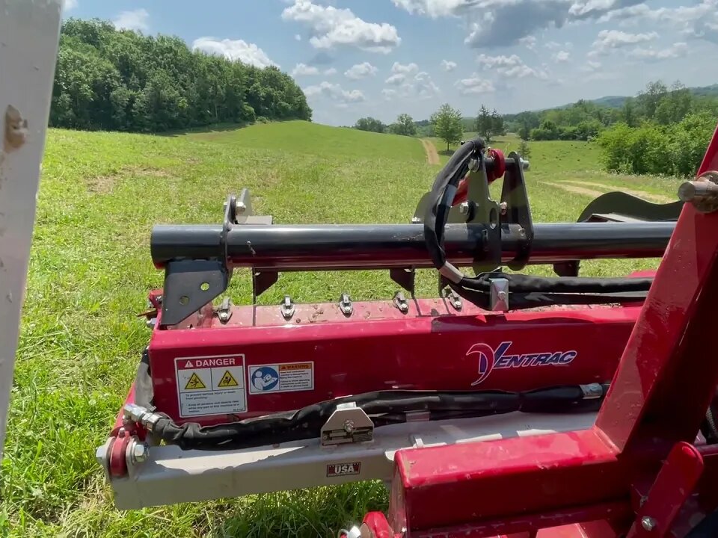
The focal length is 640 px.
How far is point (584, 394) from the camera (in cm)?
123.8
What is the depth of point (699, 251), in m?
0.796
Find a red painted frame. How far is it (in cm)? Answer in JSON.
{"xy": [402, 347], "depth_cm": 118.5}
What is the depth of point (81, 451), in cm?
171.0
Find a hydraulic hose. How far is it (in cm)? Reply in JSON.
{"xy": [374, 407], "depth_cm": 114.8}
